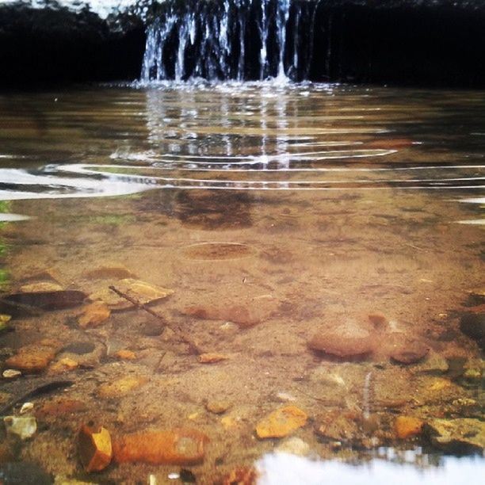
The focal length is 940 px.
How far off is the small stick from whoever took this picture?
~1117 millimetres
From the camera's viewpoint, is the rusty orange stone at pixel x=162, y=447 closer in than point x=94, y=293?
yes
Depth of point x=239, y=406 from the viewer?
~937 millimetres
depth from camera for point x=133, y=274
~1264 millimetres
Quick one: depth of point x=250, y=244?
~1398 millimetres
